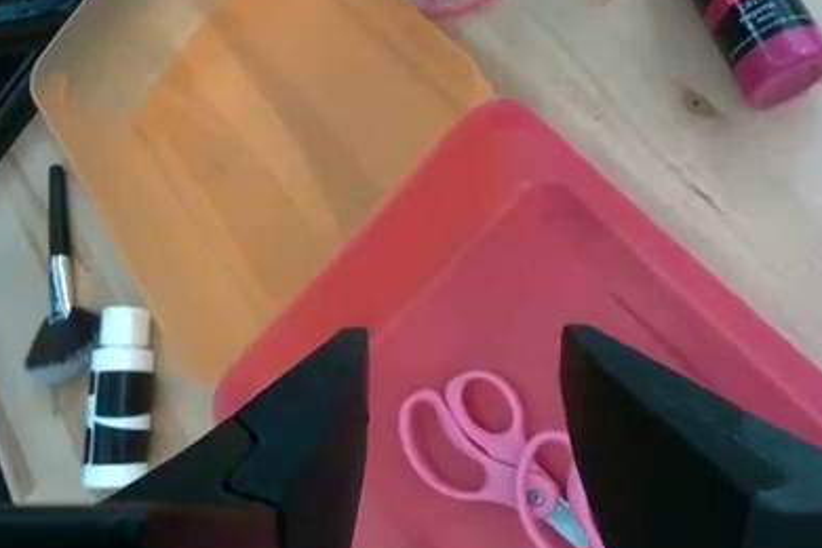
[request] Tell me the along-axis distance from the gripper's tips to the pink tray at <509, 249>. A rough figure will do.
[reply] Around 199 millimeters
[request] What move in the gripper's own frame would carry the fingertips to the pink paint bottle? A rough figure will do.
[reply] 119 millimeters to the right, 46 millimeters up, 176 millimeters forward
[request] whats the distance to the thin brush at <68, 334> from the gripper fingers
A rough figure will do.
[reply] Around 397 millimeters
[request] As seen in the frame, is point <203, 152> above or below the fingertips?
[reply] Above
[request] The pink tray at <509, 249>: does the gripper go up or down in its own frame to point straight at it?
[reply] Down
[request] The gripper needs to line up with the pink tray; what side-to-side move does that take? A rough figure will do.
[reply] 32 millimeters to the right
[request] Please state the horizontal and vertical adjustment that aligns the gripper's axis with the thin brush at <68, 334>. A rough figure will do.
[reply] 229 millimeters to the left, 147 millimeters down
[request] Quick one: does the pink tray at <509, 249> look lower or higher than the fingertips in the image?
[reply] Higher
